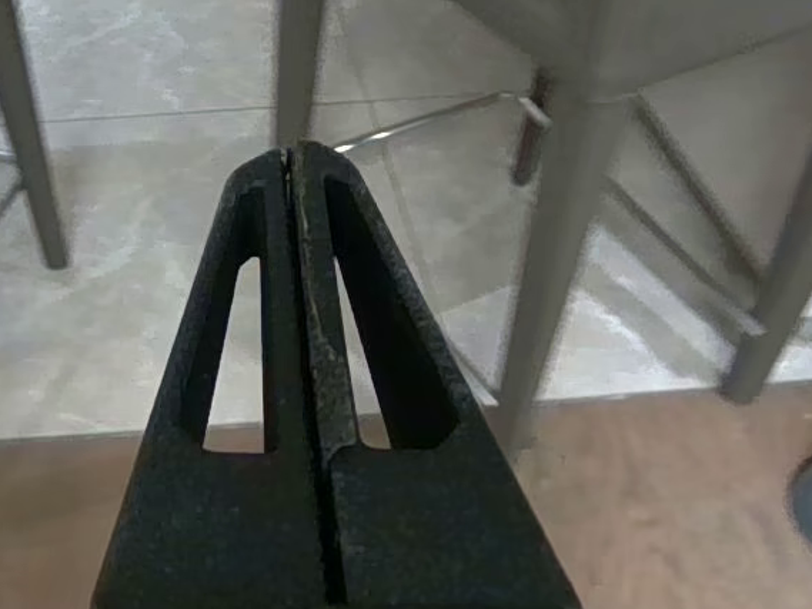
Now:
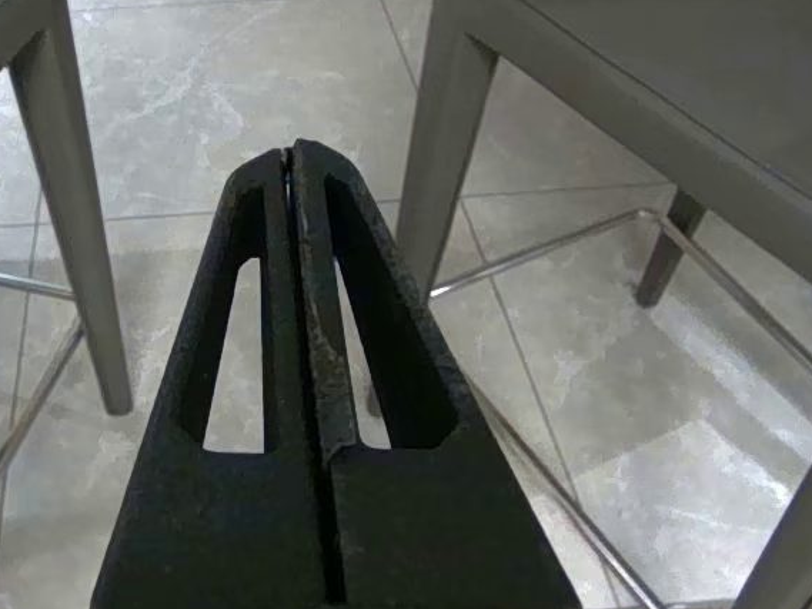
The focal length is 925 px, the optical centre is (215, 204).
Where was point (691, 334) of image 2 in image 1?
hidden
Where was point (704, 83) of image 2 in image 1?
out of view
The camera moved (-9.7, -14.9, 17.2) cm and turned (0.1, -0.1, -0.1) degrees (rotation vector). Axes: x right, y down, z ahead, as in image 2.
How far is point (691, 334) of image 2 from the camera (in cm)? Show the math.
In image 1: hidden, so can't triangulate
Estimated depth ≈ 109.0 cm
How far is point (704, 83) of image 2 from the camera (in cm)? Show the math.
In image 1: out of view, so can't triangulate
Estimated depth ≈ 51.7 cm
